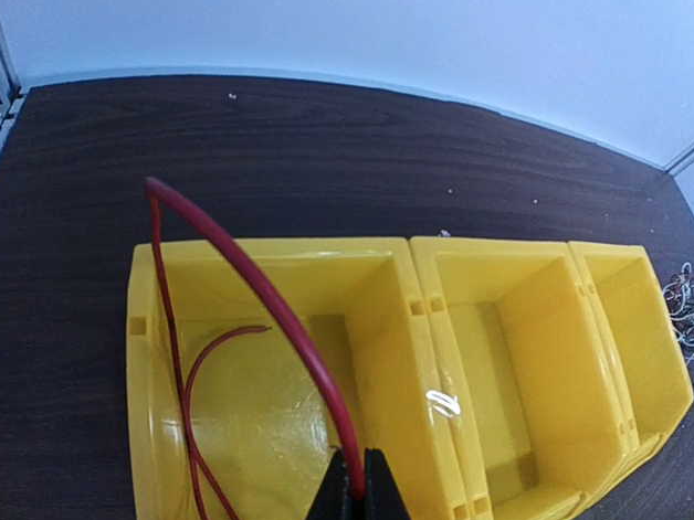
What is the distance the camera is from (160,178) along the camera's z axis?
0.775 feet

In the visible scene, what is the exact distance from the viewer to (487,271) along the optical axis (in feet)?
0.665

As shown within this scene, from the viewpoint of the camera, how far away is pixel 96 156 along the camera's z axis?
22.8 centimetres

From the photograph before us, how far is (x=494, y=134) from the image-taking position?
0.384 metres

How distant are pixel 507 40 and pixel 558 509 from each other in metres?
0.445

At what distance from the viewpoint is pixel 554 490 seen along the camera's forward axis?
0.186m

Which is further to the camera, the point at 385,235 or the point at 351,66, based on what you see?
the point at 351,66

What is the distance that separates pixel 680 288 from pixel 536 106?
335 mm

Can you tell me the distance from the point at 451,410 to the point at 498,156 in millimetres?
310

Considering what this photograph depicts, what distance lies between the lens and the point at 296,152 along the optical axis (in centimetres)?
28.1

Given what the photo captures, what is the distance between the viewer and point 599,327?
187mm

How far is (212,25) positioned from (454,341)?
1.093 ft

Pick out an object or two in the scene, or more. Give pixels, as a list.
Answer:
- thinner red cable (188,411)

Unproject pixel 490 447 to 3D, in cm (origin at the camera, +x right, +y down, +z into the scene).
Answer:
(9.4, 12.4, 21.2)

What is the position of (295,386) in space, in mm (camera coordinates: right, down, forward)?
(-29, 70, 197)

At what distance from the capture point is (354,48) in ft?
1.119

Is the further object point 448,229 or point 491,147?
point 491,147

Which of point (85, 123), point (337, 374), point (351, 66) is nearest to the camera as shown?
point (337, 374)
